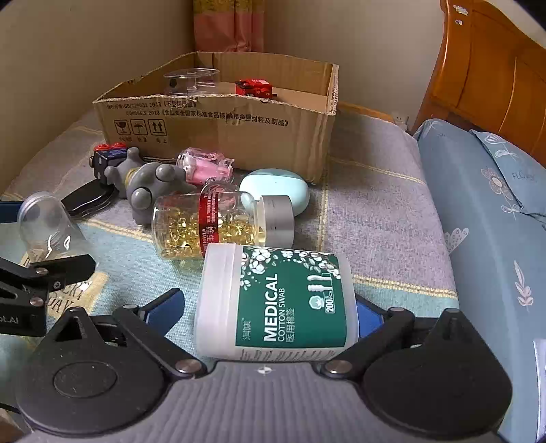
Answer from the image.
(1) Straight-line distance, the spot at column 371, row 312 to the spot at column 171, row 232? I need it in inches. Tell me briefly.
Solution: I'd say 4.9 in.
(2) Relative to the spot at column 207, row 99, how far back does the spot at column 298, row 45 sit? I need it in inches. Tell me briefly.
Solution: Around 25.7 in, I think.
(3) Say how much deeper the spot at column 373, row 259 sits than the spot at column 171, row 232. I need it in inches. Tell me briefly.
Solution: Depth difference is 1.4 in.
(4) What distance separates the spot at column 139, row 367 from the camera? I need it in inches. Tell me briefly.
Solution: Roughly 2.0 in from the viewpoint.
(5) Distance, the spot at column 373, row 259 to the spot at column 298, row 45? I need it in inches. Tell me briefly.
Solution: That's roughly 41.0 in.
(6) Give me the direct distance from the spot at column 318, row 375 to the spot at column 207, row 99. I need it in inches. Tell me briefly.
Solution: 8.1 in or so.
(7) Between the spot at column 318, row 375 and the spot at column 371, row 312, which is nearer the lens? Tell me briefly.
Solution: the spot at column 318, row 375
